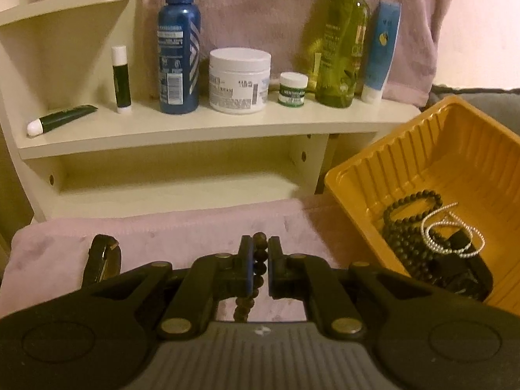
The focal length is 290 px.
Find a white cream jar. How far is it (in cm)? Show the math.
Pixel: (239, 81)
Opposite edges: (208, 79), (269, 83)
Apparent size = √((269 - 208)² + (83 - 79)²) = 61 px
Real size ≈ 6.1 cm
Distance = focal length · real size / apparent size = 290 · 6.1 / 61 = 29.0 cm
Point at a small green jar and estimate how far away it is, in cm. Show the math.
Pixel: (292, 89)
Opposite edges: (279, 87), (305, 91)
Apparent size = √((305 - 279)² + (91 - 87)²) = 26 px
Real size ≈ 2.9 cm
Distance = focal length · real size / apparent size = 290 · 2.9 / 26 = 32.3 cm
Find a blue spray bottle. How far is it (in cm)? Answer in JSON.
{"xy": [179, 42], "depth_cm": 23.5}
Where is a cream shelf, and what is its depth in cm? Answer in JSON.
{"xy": [199, 128], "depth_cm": 25.8}
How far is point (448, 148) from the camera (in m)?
0.324
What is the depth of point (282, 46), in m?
0.314
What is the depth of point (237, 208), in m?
0.311
